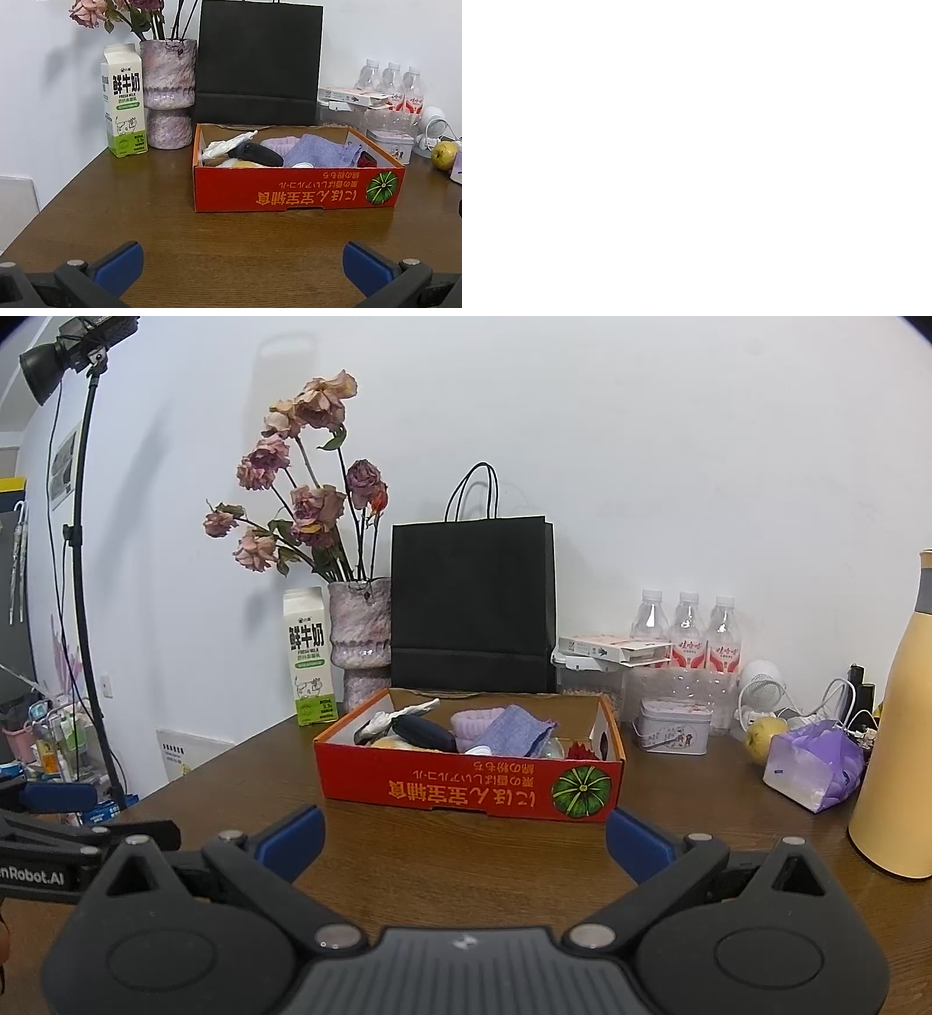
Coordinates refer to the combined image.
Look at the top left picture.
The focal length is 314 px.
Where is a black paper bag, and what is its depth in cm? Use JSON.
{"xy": [260, 63], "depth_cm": 60.8}
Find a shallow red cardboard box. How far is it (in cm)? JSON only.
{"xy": [296, 193], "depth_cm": 43.8}
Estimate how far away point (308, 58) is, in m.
0.595
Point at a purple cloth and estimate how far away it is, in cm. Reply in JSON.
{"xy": [323, 152], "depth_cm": 51.0}
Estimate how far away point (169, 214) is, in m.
0.432
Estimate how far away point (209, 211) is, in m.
0.437
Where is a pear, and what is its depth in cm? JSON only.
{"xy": [445, 155], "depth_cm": 60.3}
